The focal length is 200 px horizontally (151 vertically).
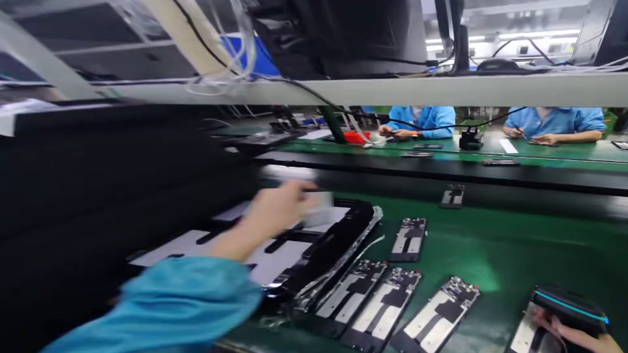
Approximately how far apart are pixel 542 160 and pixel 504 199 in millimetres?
494

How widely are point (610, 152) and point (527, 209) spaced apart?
0.834 m

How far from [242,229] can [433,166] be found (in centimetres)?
88.2

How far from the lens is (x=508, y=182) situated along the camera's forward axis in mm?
548

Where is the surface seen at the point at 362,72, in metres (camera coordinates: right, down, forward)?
(0.096, -0.331, 0.545)

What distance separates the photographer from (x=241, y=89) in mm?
563

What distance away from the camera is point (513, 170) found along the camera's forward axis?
660 mm

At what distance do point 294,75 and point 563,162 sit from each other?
1.101 metres

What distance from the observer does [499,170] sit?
0.690 metres

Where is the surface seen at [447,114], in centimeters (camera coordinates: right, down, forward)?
(72.0, -55.3, 117.2)

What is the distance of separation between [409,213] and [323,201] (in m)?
0.267

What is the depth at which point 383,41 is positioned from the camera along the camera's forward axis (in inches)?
20.89

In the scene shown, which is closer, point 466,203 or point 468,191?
point 466,203

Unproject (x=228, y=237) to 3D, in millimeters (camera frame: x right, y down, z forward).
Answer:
(-102, 113, 408)

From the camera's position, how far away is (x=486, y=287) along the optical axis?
0.294m

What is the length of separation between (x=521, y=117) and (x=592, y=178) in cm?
72.7

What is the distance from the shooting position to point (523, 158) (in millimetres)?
674

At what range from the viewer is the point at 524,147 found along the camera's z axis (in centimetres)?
75.7

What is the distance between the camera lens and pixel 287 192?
432 millimetres
